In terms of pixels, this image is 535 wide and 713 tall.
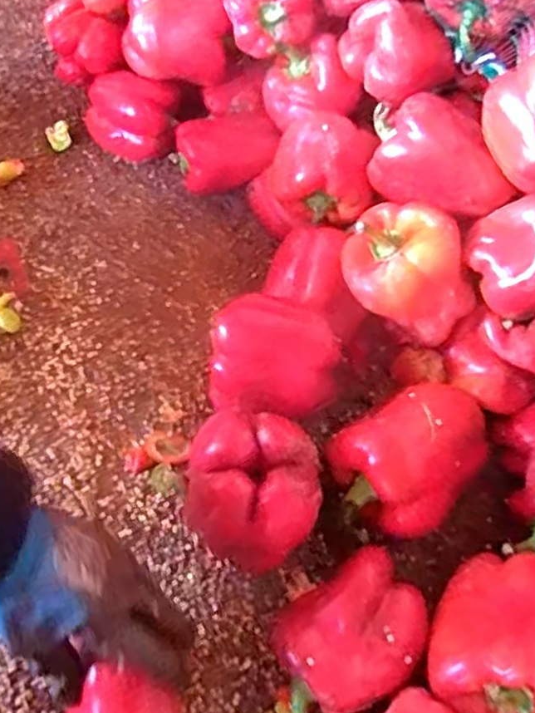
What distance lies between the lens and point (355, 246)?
1.926ft

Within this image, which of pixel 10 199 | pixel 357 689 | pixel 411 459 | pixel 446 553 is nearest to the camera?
pixel 357 689

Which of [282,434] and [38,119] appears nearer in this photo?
[282,434]

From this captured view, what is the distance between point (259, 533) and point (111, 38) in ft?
1.70

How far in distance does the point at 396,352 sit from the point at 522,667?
0.932ft

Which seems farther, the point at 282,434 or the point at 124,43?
the point at 124,43

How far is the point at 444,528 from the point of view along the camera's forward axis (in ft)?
1.92

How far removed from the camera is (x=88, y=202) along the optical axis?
2.243 ft

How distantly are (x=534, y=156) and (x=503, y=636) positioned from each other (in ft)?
1.11

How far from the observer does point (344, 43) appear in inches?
23.29

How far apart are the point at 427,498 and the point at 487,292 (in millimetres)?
174

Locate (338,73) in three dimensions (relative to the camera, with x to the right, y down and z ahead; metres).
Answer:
(0.067, -0.267, 0.603)

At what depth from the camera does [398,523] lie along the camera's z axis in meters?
0.53

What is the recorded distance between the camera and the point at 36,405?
58.5 centimetres

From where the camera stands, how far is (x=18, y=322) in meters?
0.61

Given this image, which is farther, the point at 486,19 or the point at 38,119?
the point at 38,119

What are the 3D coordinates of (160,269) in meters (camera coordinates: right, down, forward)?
(-0.110, -0.089, 0.660)

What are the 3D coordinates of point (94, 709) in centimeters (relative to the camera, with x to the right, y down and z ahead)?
(-11.2, 22.3, 43.6)

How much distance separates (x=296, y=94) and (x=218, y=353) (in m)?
0.27

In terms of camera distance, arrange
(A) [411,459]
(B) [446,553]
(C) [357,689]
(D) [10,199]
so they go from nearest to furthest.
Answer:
(C) [357,689]
(A) [411,459]
(B) [446,553]
(D) [10,199]

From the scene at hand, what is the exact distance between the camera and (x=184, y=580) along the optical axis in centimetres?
54.3

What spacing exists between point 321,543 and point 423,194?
31.1cm

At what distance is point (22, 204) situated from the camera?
0.67 meters
